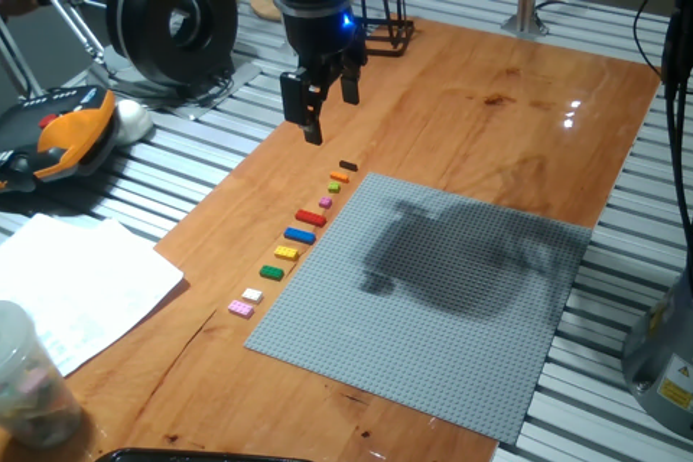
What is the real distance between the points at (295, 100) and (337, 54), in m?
0.08
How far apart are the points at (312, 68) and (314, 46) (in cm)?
2.6
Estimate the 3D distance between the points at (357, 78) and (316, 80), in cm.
9.4
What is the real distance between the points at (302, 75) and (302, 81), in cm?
1.5
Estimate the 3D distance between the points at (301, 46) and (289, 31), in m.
0.02
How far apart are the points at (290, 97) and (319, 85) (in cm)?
4.4
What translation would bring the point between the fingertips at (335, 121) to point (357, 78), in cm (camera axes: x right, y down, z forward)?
2.7, -5.4, -0.1
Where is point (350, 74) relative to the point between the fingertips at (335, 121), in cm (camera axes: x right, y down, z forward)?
1.9, -5.9, -0.5
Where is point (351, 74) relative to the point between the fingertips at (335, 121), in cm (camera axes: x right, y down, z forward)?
2.1, -5.8, -0.6
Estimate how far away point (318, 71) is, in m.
0.74
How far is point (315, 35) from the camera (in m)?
0.71
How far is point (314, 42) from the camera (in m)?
0.71
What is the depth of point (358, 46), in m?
0.81
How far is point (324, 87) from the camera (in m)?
0.76
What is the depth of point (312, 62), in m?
0.73
